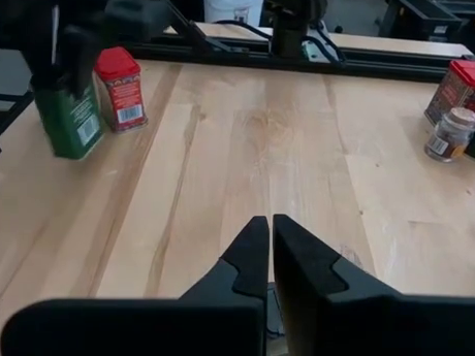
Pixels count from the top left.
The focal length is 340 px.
How far off is the red tin located at [119, 86] from the fingertips in each gripper direction in millimetres? Roughly is fine. Answer: Left: 142 mm, up: 14 mm and forward: 290 mm
